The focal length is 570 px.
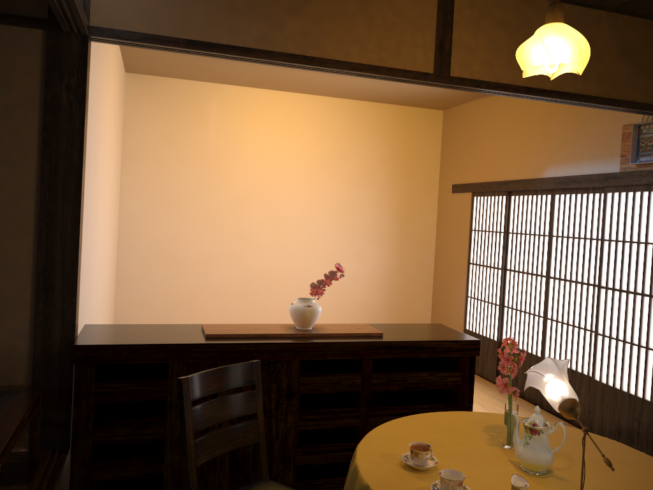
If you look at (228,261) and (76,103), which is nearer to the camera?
(76,103)

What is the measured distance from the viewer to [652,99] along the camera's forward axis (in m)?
3.71

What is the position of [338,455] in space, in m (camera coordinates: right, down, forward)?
(0.06, 1.23, 3.07)

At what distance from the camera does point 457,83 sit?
130 inches

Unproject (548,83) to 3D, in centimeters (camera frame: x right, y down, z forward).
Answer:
(136, -89, 348)

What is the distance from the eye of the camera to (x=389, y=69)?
3.17 meters

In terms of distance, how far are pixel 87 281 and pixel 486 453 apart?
8.11 ft

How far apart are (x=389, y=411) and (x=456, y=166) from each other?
167 inches

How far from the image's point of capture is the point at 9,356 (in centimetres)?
268

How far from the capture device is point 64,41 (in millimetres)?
2683

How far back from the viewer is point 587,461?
232 centimetres

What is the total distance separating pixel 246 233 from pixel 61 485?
4147mm

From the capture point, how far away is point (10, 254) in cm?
266

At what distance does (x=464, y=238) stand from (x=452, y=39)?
142 inches

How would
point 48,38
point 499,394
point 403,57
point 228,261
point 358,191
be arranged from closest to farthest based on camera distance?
point 48,38 → point 403,57 → point 499,394 → point 228,261 → point 358,191

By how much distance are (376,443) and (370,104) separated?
513 cm

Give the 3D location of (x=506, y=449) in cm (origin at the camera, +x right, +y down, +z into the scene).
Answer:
(76, 94, 240)

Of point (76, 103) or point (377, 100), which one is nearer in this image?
point (76, 103)

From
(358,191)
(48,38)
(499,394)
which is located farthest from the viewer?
(358,191)

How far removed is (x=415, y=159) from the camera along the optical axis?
7107 millimetres

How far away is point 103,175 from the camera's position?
165 inches

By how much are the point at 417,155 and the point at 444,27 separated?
12.8 feet

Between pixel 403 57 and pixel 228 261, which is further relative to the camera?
pixel 228 261
